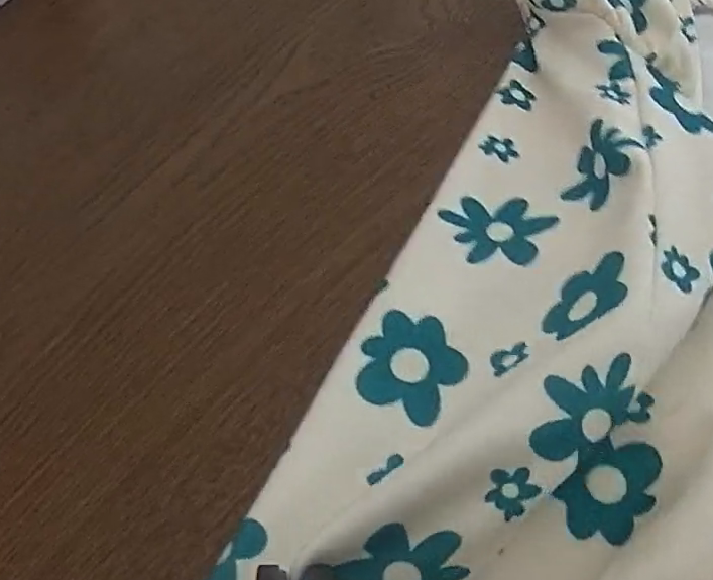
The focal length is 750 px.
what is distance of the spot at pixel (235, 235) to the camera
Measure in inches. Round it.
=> About 10 inches.
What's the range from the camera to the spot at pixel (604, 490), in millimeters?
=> About 165 millimeters.
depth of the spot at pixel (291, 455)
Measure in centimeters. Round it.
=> About 19 centimeters.
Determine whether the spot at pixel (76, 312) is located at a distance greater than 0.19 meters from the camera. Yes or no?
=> Yes.
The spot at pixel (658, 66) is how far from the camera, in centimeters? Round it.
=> About 24 centimeters.
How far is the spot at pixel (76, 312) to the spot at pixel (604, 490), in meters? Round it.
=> About 0.19 meters.
